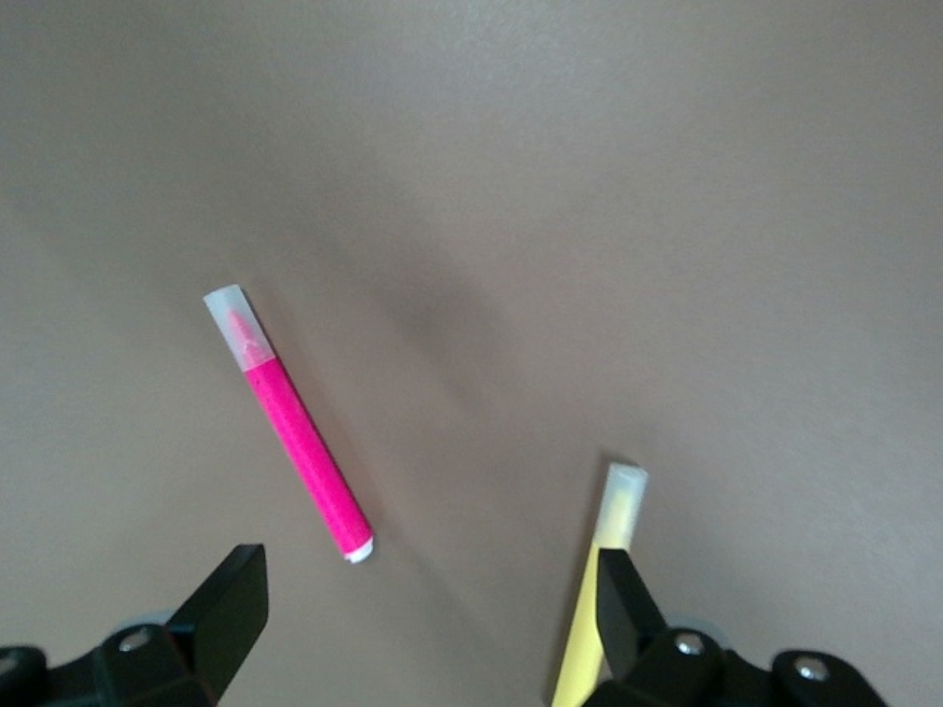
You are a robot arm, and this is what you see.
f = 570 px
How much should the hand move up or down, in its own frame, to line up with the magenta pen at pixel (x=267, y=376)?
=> up 4.2 centimeters
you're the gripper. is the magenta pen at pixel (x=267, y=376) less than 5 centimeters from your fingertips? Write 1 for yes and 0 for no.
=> 0
